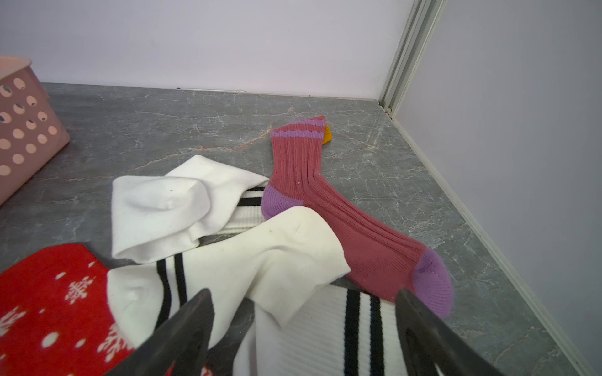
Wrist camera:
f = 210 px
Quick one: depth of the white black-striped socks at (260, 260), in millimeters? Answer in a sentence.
From the viewpoint of this photo, the white black-striped socks at (260, 260) is 167mm away.
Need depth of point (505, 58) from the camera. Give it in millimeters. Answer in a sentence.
The z-distance from the camera to point (505, 58) is 256mm.
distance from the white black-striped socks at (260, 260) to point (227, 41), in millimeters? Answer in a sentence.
The segment joining the white black-striped socks at (260, 260) and point (227, 41) has a length of 343mm.
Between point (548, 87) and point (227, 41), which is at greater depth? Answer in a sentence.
Checking point (548, 87) against point (227, 41), the farther from the camera turns out to be point (227, 41).
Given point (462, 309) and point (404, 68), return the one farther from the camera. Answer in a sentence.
Of point (462, 309) and point (404, 68), the one farther from the camera is point (404, 68).
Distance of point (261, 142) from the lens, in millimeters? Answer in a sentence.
Point (261, 142) lies at roughly 296mm from the camera.
